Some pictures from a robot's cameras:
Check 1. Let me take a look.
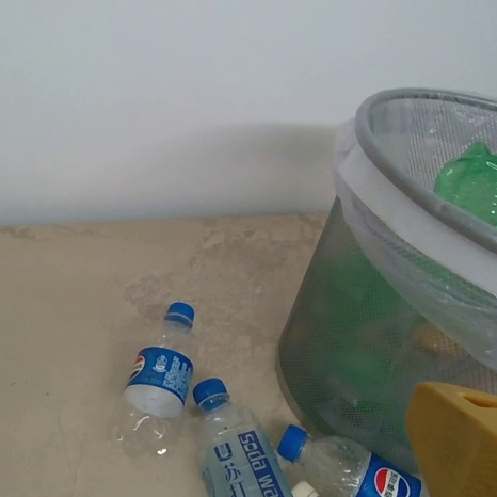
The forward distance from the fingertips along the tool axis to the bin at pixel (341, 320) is 22 cm.
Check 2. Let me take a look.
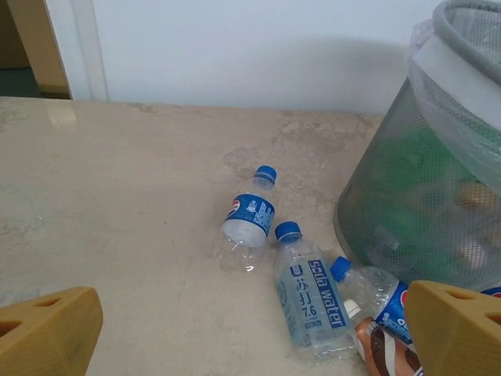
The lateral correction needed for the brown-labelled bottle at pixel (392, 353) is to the right.
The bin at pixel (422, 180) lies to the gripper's right.
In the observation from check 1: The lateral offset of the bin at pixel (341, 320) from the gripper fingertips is 12 cm right.
